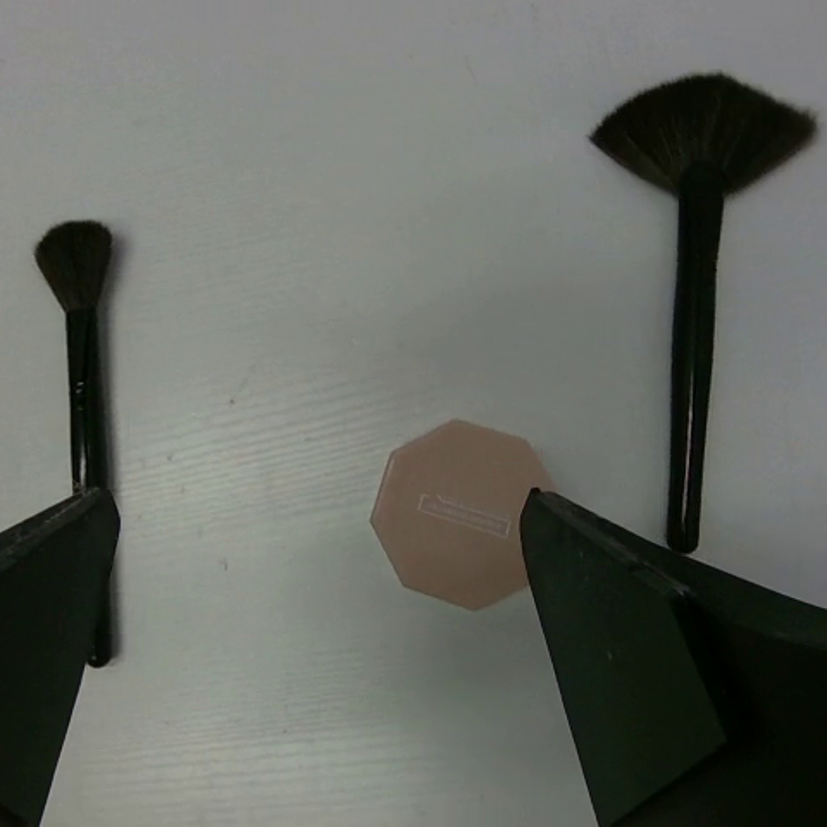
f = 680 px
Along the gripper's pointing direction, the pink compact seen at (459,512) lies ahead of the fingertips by 4.8 centimetres.
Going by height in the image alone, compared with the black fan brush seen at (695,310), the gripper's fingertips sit lower.
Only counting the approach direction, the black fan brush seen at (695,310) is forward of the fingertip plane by 11.5 centimetres.
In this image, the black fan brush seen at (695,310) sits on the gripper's right.
